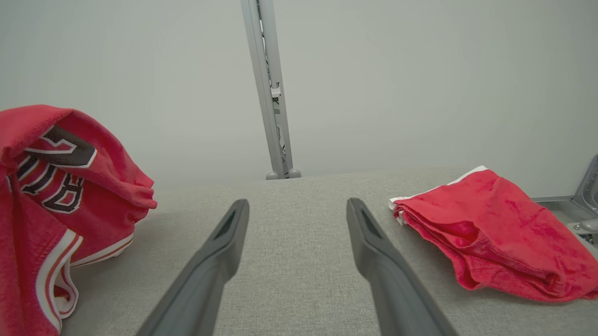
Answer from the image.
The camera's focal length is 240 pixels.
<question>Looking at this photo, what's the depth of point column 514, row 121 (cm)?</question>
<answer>69.3 cm</answer>
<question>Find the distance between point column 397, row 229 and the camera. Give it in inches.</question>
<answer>11.9 in</answer>
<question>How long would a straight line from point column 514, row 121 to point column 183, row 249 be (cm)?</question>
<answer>88.9 cm</answer>
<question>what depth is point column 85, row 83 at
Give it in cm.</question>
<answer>65.8 cm</answer>
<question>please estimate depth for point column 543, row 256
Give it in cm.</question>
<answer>21.6 cm</answer>
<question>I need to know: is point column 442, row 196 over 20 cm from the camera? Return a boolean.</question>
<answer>true</answer>
